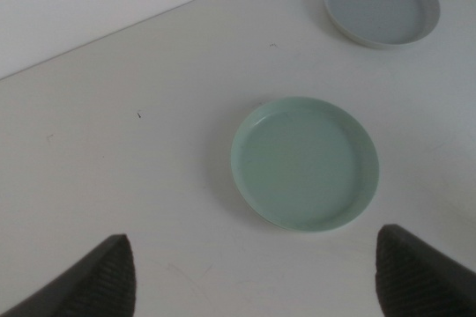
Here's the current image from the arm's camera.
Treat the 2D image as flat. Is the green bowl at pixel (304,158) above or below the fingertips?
Above.

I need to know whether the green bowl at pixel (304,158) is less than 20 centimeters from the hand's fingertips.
Nope.

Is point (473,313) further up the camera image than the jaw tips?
Nope.

